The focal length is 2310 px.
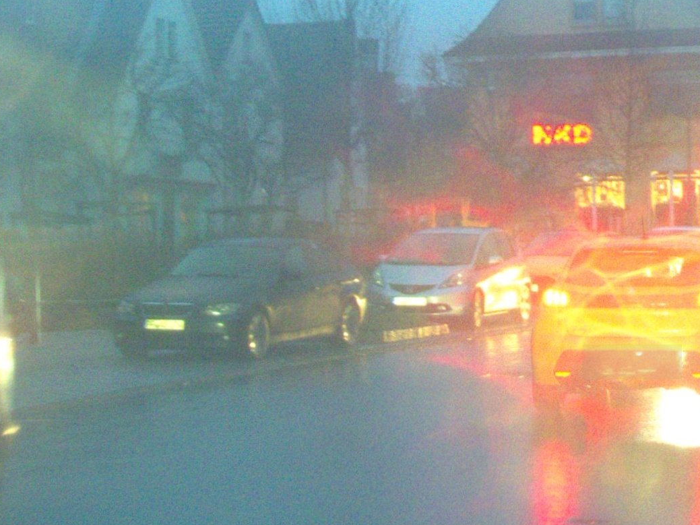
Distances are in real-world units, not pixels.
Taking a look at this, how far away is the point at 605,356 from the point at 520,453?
99 centimetres

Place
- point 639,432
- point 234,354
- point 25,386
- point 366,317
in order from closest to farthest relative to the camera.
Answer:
point 25,386
point 639,432
point 234,354
point 366,317

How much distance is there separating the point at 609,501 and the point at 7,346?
7.10m

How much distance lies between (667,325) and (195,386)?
10362 millimetres

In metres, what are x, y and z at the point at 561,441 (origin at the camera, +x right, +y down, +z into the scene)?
(1.62, 1.36, 17.62)

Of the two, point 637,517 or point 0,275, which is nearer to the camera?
point 0,275

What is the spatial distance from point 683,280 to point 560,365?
115 cm

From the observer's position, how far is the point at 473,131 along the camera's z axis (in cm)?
5515

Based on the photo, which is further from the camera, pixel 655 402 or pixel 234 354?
pixel 234 354

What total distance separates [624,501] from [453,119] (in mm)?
28168

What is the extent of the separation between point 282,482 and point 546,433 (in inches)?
165

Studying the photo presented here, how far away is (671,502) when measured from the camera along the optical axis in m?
17.5

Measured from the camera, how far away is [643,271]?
1763 cm

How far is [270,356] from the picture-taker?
88.4 feet

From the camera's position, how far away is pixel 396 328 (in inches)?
1227

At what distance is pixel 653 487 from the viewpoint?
1742 centimetres

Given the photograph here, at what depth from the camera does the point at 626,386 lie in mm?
17492

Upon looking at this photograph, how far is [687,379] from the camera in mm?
17482

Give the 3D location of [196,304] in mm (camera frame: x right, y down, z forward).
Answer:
(-1781, 482, 26854)

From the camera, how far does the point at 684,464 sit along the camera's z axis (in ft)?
57.3

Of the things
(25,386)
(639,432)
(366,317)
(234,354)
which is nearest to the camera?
(25,386)

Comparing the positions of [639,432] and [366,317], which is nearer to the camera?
[639,432]

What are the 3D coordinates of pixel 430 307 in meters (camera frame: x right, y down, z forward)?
(1.20, 0.67, 34.25)
